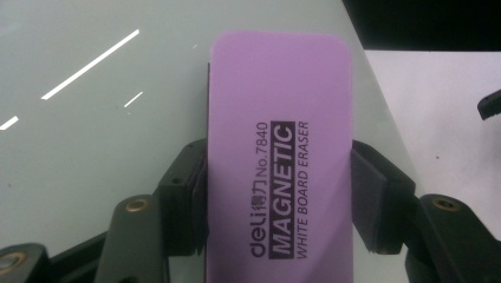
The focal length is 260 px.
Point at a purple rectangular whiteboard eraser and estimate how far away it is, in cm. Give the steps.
Position in the image: (280, 241)
Endpoints: (208, 157), (349, 157)
Apparent span = 349 - 208 = 141 px
Physical span: about 4.9 cm
Depth = focal length * physical span / apparent span = 260 * 4.9 / 141 = 9.0 cm
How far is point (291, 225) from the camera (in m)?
0.09
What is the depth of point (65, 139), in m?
0.14
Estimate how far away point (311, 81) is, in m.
0.09
